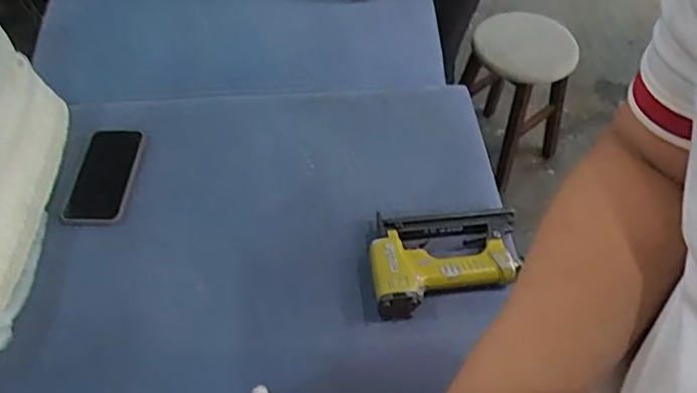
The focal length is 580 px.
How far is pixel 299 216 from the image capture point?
31.97 inches

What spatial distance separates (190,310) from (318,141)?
0.320 m

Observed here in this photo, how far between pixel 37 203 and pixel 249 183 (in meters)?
0.290

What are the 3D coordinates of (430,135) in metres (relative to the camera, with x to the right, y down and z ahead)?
(0.125, -0.093, 0.885)

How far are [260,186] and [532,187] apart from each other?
1.308m

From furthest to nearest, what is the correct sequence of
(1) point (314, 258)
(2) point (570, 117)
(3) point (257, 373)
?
1. (2) point (570, 117)
2. (1) point (314, 258)
3. (3) point (257, 373)

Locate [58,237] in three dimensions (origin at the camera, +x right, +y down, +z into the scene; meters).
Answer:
(-0.379, 0.053, 0.760)

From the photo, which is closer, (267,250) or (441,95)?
(267,250)

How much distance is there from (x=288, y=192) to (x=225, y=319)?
8.07 inches

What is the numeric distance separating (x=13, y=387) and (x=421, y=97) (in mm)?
665

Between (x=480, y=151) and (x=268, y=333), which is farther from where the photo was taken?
(x=480, y=151)

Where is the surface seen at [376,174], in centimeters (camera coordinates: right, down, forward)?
(4.1, -3.2, 85.1)

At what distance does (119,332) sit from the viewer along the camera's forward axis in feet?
2.246

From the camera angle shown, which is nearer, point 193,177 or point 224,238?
point 224,238

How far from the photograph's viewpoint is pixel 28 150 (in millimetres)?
821

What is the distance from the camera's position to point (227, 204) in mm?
808

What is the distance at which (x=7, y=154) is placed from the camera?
0.778 meters

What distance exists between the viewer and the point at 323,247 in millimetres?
782

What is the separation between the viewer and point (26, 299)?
0.713 meters

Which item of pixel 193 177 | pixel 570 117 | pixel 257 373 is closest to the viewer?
pixel 257 373

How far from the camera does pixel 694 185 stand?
274 mm

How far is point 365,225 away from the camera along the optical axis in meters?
0.793

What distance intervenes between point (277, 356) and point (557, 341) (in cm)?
40.9
